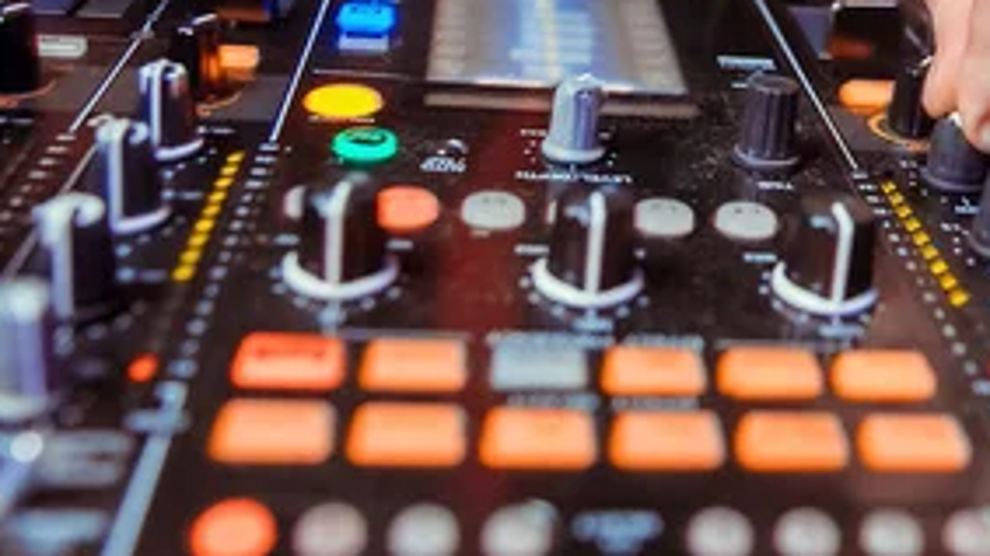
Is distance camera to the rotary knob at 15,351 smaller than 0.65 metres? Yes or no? yes
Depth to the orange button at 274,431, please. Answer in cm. 30.3 centimetres
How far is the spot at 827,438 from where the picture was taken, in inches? 12.4 inches
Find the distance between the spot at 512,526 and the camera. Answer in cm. 29.0 centimetres
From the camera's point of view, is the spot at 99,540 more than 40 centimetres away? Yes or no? no
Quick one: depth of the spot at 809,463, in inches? 12.3 inches
